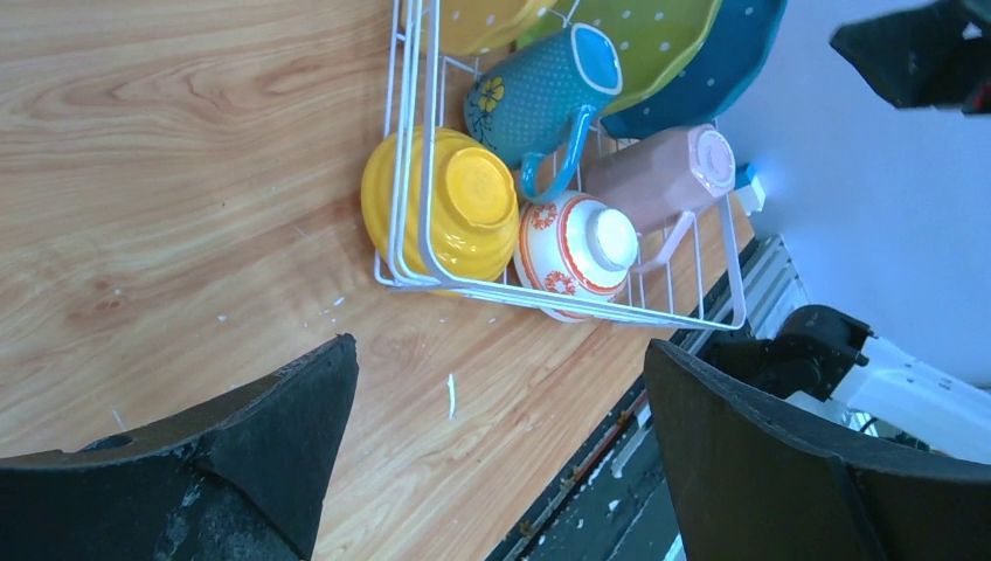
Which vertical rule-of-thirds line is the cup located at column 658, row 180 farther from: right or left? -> left
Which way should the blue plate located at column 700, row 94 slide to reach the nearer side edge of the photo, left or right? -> right
